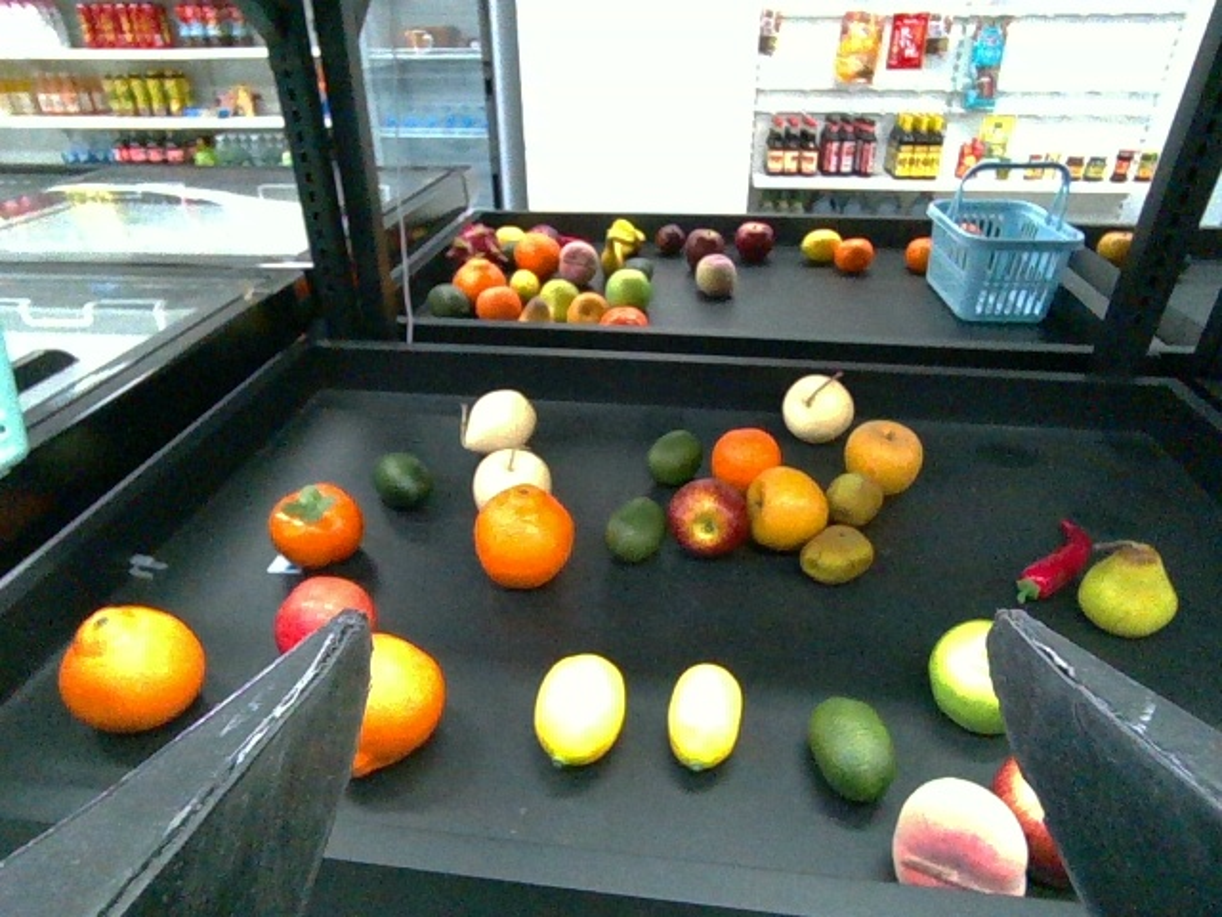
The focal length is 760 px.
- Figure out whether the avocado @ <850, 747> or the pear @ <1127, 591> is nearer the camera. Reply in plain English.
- Comparing the pear @ <1127, 591> and the avocado @ <850, 747>, the smaller distance from the camera belongs to the avocado.
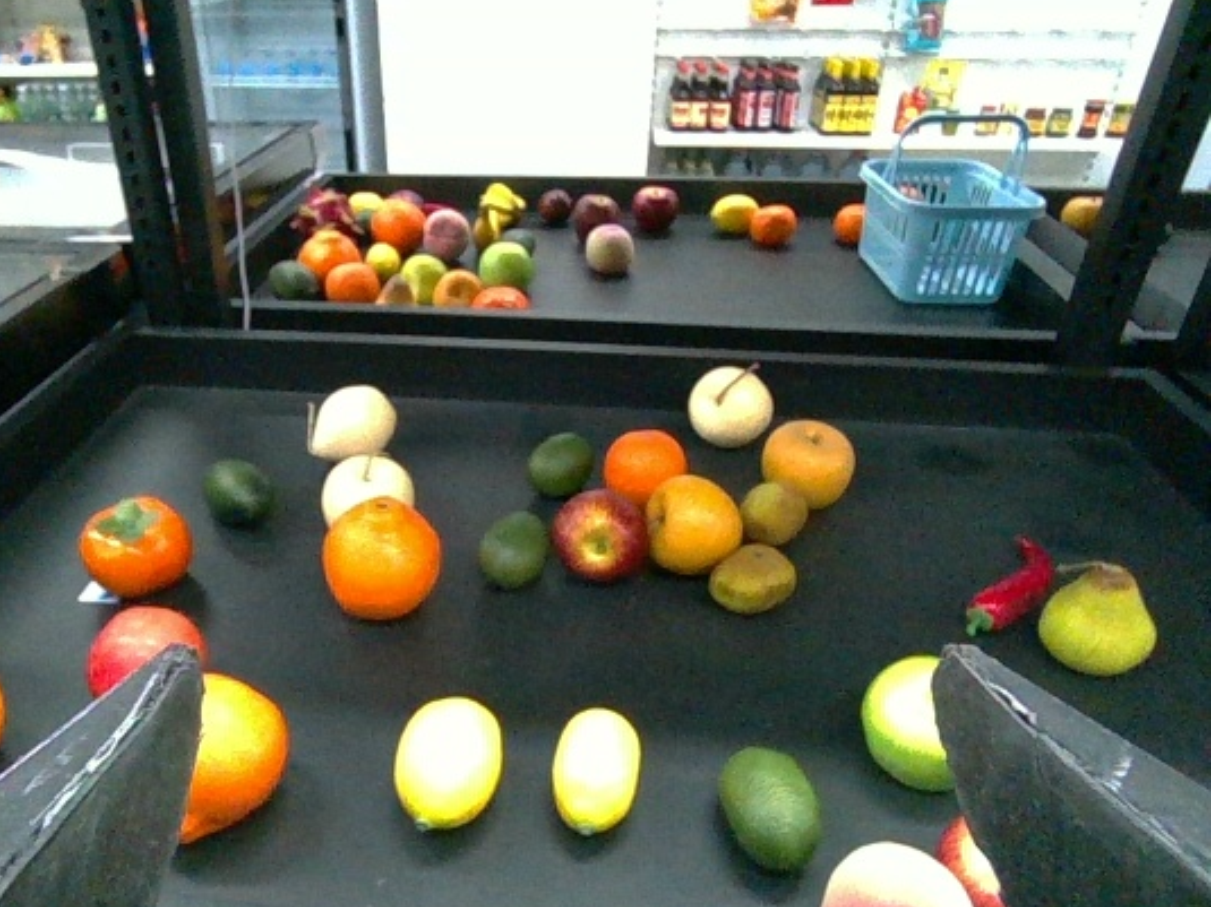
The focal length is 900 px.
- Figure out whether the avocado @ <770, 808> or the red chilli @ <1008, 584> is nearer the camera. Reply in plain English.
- Comparing the red chilli @ <1008, 584> and the avocado @ <770, 808>, the smaller distance from the camera belongs to the avocado.
